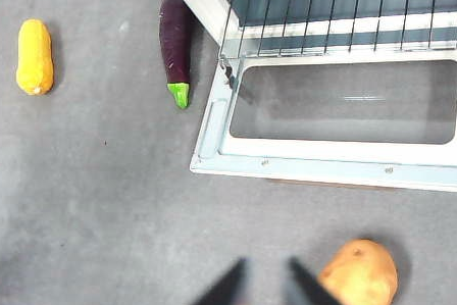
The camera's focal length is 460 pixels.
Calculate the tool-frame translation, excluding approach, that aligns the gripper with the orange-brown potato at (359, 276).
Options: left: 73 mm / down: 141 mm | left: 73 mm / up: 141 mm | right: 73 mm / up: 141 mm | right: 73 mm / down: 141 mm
right: 73 mm / down: 141 mm
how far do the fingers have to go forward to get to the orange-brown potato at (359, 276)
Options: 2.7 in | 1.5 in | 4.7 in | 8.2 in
8.2 in
